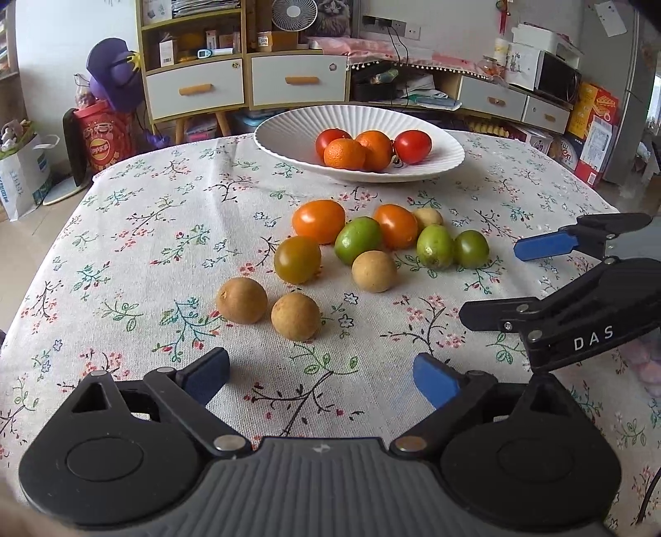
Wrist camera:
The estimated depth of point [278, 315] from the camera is 15.2 centimetres.
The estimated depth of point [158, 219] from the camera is 23.9 centimetres.
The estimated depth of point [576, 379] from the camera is 13.6 centimetres.
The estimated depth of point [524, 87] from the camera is 111.5 centimetres.
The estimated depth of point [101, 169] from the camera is 97.4 centimetres.
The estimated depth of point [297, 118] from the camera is 32.2 centimetres.
